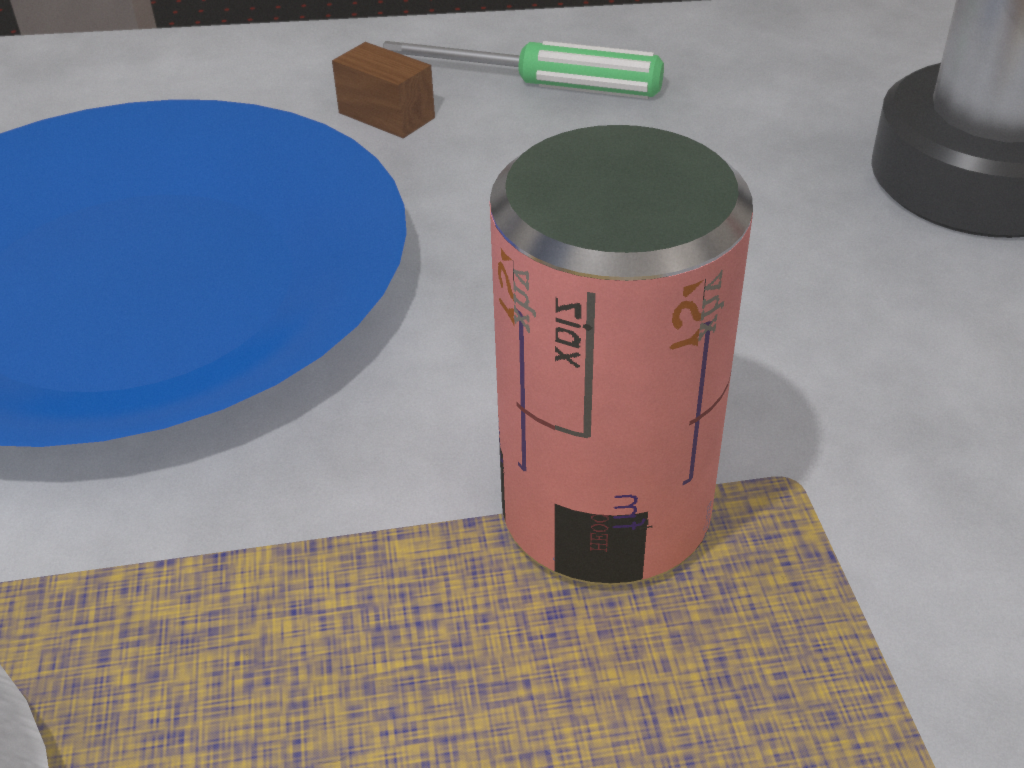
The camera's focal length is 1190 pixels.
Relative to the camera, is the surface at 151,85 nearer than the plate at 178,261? no
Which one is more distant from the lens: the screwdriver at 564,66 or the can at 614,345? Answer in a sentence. The farther one is the screwdriver.
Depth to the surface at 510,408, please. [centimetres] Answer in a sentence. It's roughly 32.8cm from the lens.
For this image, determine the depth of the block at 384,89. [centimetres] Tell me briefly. Maybe 54.2cm.
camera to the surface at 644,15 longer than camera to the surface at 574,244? yes
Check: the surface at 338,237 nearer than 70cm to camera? yes
